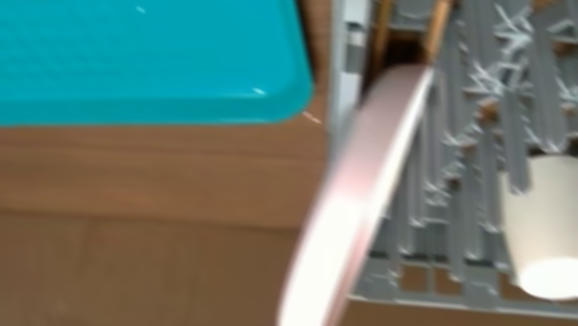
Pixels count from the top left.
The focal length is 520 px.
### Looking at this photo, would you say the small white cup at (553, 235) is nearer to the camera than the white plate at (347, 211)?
No.

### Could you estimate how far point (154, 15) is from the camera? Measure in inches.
Approx. 13 inches.

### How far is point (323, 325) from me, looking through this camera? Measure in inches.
Approx. 9 inches.

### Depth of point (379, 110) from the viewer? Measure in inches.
Approx. 9 inches.

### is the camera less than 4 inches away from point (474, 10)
No.

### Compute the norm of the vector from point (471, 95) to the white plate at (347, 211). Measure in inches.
Approx. 7 inches.

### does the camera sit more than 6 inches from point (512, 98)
Yes.

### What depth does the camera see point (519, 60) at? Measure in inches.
Approx. 12 inches.

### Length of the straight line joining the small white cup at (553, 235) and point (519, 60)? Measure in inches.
Approx. 5 inches.

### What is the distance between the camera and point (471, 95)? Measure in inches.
Approx. 14 inches.

